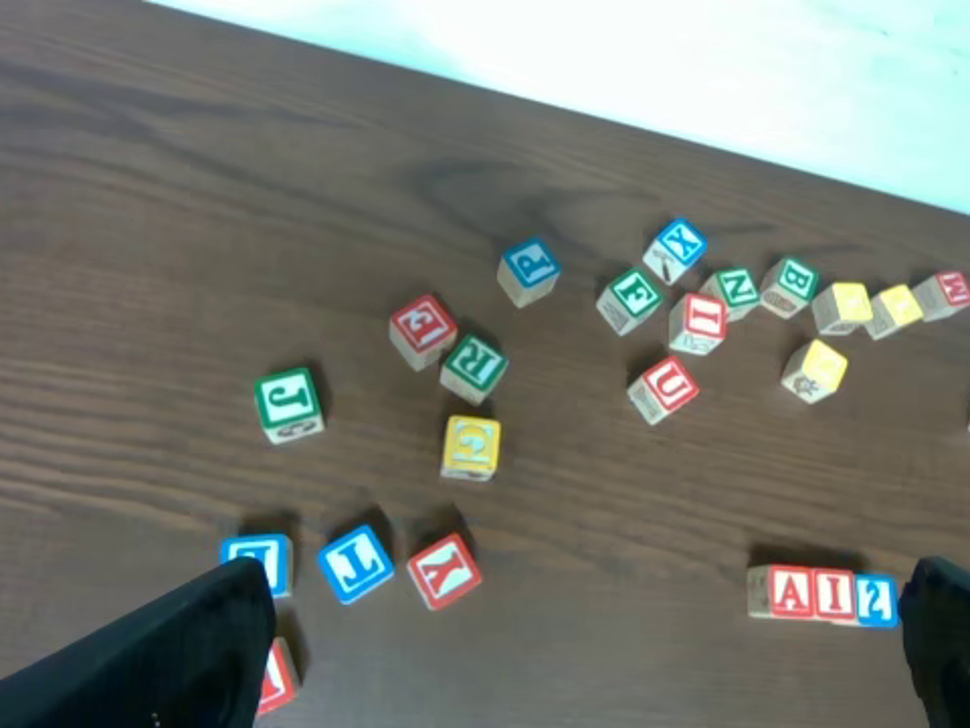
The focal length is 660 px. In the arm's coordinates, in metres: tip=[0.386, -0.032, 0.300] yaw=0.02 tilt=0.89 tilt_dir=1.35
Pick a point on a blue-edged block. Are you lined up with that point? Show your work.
Blue-edged block: pixel (356, 563)
Going straight down, the gripper lands at: (423, 628)
Offset right in the picture ≈ -0.039 m
Offset up in the picture ≈ 0.031 m
Picture right, in the arm's axes = (cos(yaw), sin(yaw)) = (cos(0.02), sin(0.02)) = (1.000, 0.020)
Picture up, in the arm's axes = (-sin(yaw), cos(yaw)) = (-0.020, 1.000)
Move = offset right * picture right + offset up * picture up = -0.039 * (1.000, 0.020) + 0.031 * (-0.020, 1.000) = (-0.040, 0.030) m
Goal = tip + move = (0.386, -0.032) + (-0.040, 0.030) = (0.346, -0.002) m
Distance to move = sqrt((-0.040)^2 + 0.030^2) = 0.050 m
Lined up (within 0.02 m)? 0.050 >= 0.02, so no
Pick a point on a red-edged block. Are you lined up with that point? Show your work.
Red-edged block: pixel (831, 579)
Going straight down, the gripper lands at: (423, 628)
Offset right in the picture ≈ 0.244 m
Offset up in the picture ≈ 0.031 m
Picture right, in the arm's axes = (cos(yaw), sin(yaw)) = (cos(0.02), sin(0.02)) = (1.000, 0.020)
Picture up, in the arm's axes = (-sin(yaw), cos(yaw)) = (-0.020, 1.000)
Move = offset right * picture right + offset up * picture up = 0.244 * (1.000, 0.020) + 0.031 * (-0.020, 1.000) = (0.243, 0.036) m
Goal = tip + move = (0.386, -0.032) + (0.243, 0.036) = (0.629, 0.004) m
Distance to move = sqrt(0.243^2 + 0.036^2) = 0.246 m
Lined up (within 0.02 m)? 0.246 >= 0.02, so no
